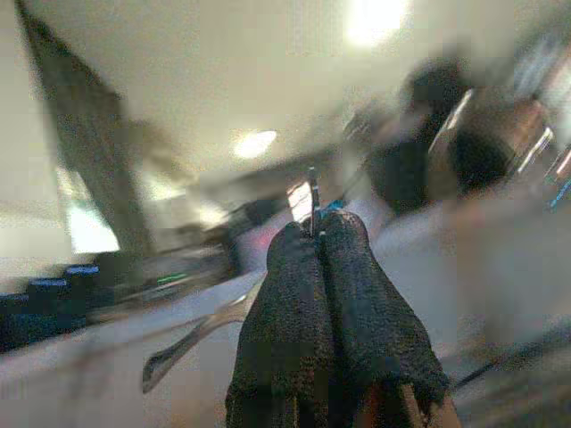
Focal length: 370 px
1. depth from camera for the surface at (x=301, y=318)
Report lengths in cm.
6.2 cm.
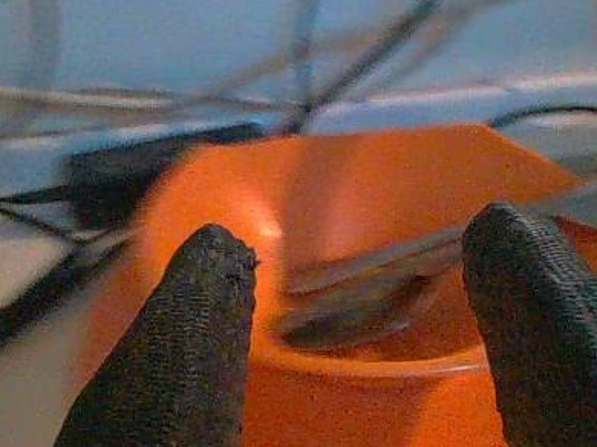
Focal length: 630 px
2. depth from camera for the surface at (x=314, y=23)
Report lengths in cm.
39.7 cm.
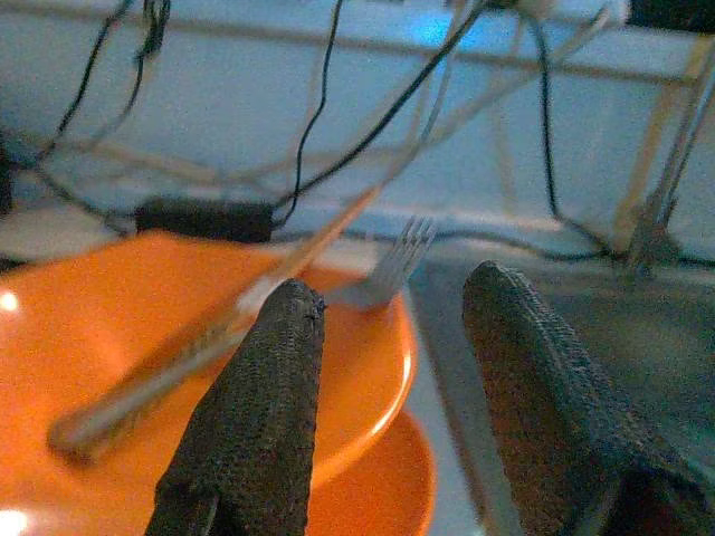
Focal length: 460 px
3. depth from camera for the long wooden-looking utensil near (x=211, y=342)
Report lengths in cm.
21.3 cm.
